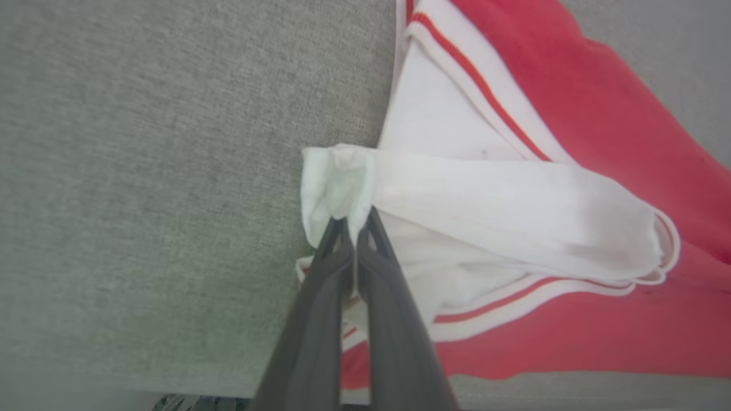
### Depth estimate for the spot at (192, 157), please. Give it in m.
0.099 metres

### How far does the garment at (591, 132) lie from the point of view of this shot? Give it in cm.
15.8 centimetres

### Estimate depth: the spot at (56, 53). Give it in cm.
8.6 centimetres

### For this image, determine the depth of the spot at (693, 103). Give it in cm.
19.0 centimetres

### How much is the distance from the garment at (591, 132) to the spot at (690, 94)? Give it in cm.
11.1 centimetres

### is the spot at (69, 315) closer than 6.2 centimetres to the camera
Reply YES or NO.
NO

